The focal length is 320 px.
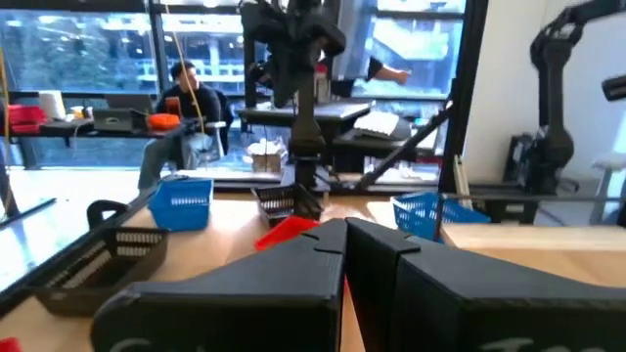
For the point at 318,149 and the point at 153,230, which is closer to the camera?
the point at 153,230

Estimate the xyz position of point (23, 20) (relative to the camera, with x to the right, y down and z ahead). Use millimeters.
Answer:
(-2648, -1439, 2856)

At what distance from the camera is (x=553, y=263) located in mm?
285

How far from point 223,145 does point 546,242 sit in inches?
129.39

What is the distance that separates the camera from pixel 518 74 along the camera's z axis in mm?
3038

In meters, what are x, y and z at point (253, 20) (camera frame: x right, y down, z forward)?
(-0.088, -0.226, 0.449)

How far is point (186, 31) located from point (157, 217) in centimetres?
302.3

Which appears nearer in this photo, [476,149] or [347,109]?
[347,109]

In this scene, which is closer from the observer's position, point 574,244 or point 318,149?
point 574,244

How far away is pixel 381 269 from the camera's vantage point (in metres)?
0.074

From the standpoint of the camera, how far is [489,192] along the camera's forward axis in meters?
0.862

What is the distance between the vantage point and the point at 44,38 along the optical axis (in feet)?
9.567

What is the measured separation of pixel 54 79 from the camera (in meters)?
3.016

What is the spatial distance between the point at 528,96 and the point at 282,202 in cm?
330.4

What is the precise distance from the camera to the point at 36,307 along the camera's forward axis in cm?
41.3

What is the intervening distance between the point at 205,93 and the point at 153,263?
285.6 centimetres

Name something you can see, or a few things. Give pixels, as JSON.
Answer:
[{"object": "person", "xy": [181, 103]}]

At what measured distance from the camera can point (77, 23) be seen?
9.649 ft
